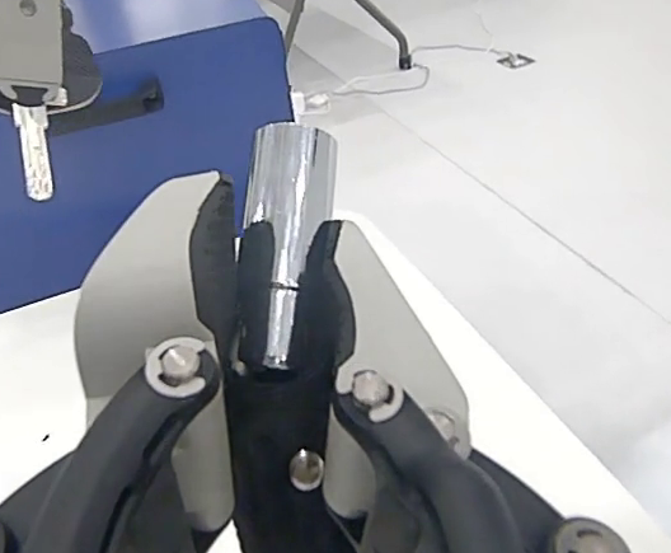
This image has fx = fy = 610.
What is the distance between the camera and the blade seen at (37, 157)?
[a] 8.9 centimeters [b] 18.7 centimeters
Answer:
[b] 18.7 centimeters
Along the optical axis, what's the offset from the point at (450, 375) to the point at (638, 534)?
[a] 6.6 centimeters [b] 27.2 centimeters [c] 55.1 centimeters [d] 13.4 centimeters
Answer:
[b] 27.2 centimeters
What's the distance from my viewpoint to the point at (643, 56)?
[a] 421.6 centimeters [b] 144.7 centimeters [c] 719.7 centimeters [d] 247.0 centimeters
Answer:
[d] 247.0 centimeters
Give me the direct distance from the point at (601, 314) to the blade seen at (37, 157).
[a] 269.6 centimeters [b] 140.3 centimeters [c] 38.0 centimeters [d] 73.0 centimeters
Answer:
[b] 140.3 centimeters
